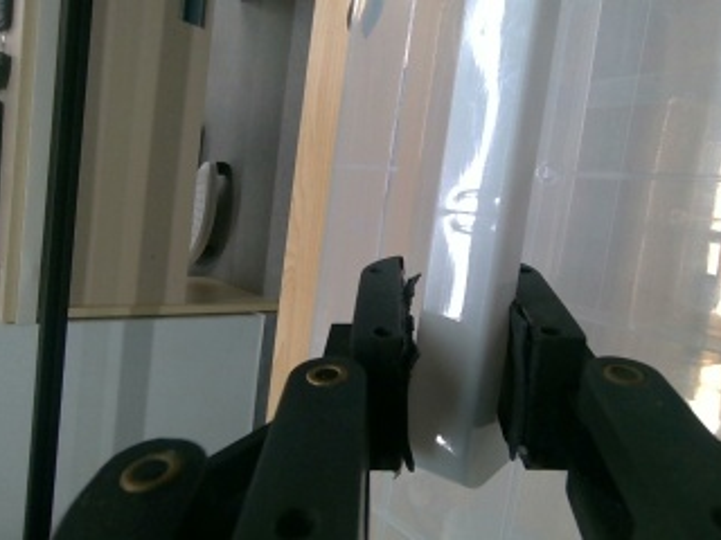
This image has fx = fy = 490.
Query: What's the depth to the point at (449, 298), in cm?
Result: 9.2 centimetres
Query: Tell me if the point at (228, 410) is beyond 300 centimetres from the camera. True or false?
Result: false
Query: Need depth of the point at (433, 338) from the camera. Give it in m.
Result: 0.094 metres
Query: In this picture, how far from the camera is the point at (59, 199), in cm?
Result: 94.5 centimetres
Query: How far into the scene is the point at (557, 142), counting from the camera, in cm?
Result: 30.1 centimetres
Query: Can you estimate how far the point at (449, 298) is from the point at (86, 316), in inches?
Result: 55.5 inches
